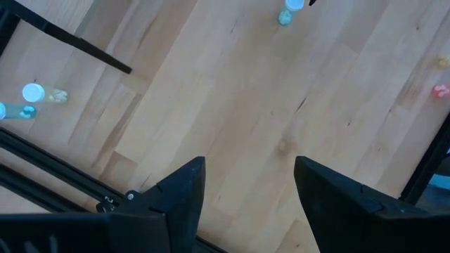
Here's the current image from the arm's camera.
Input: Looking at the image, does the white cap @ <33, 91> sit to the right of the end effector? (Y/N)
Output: N
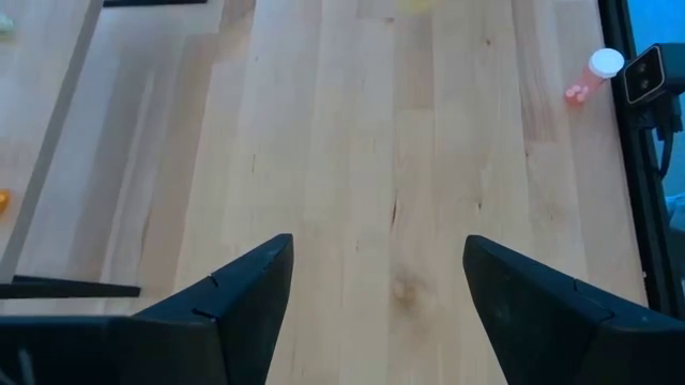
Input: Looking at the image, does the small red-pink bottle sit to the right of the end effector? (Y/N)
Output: Y
